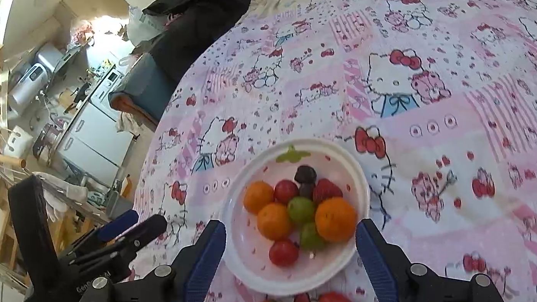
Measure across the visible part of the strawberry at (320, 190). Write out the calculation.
Physical size: about 2.9 cm
Opposite edges: (312, 193), (337, 186)
Size in the image = sqrt((337 - 312)^2 + (193 - 186)^2) = 26 px
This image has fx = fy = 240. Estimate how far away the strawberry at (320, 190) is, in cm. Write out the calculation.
Distance from the camera = focal length * physical size / size in the image = 240 * 2.9 / 26 = 26.8 cm
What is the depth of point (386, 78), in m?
0.305
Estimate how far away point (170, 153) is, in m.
0.454
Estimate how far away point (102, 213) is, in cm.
125.6
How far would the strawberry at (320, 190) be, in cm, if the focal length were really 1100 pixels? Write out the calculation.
Distance from the camera = focal length * physical size / size in the image = 1100 * 2.9 / 26 = 122.7 cm
